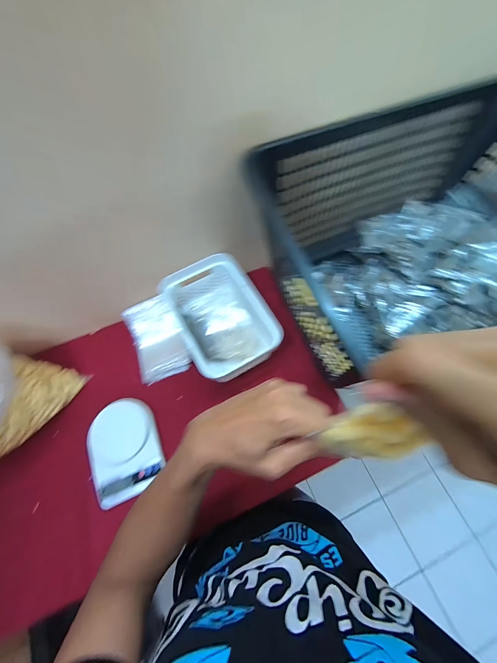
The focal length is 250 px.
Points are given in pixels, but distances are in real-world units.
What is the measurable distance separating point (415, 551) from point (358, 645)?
4.547 ft

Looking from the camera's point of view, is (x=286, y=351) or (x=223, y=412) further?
(x=286, y=351)

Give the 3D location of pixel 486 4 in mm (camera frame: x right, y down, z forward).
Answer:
(1069, -1467, 1124)

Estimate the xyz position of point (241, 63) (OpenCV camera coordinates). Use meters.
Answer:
(-0.017, -0.696, 0.651)

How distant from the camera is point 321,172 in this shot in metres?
0.462

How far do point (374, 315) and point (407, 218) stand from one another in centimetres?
23.9

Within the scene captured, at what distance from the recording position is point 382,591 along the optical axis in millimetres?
252

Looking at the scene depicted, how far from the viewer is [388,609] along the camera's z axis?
23.9 centimetres

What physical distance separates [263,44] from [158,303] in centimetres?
71.4

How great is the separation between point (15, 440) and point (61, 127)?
0.616 meters

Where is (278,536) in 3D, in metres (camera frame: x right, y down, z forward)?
(0.044, 0.305, 0.372)

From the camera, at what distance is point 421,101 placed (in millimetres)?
432

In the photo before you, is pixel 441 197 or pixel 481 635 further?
pixel 481 635

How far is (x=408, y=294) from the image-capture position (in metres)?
0.551

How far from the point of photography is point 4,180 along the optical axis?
0.403m

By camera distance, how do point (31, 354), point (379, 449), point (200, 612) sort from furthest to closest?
point (31, 354)
point (200, 612)
point (379, 449)

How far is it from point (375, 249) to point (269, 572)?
605 millimetres

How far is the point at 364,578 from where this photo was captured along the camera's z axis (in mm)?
272

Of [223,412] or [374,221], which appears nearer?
[223,412]

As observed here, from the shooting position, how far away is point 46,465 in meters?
0.504

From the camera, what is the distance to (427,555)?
110.9 cm

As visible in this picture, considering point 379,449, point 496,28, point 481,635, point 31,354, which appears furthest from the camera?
point 496,28

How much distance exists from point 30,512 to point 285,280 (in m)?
0.699
